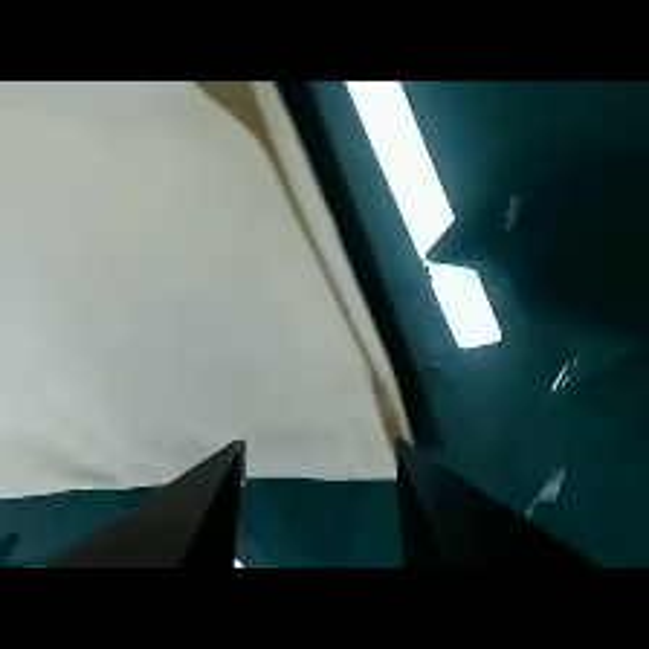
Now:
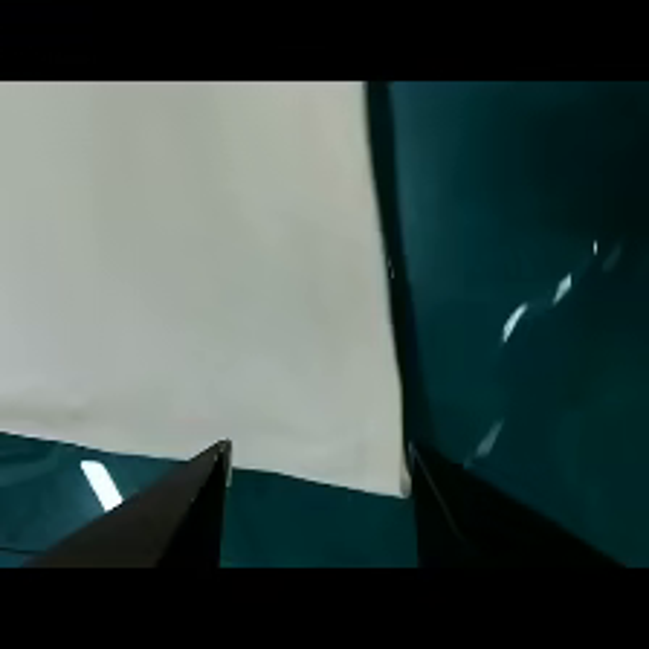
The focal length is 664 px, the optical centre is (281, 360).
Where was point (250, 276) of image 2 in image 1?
[206, 316]
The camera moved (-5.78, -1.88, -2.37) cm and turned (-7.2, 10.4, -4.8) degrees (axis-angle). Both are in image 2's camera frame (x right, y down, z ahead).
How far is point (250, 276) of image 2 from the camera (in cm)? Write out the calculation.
Match in image 1: (206, 316)
Lens distortion: small
Without the rotation = (206, 316) rotated by (7.2, -10.4, 4.8) degrees = (85, 216)
Shift in x = 85 - 250 = -165 px
Pixels from centre = 85 - 281 = -196 px
Depth = (focal length * move right - pixels from centre * move ahead) / shift = (664 * (-5.78) - (-196) * (-2.37)) / (-165) = (-3837.92 - 464.52) / (-165) = -4302.44 / (-165) = 26.1 cm
